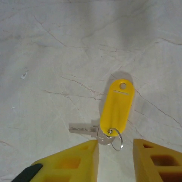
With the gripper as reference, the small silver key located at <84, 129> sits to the left.
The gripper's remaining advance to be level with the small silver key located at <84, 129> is 4 cm.
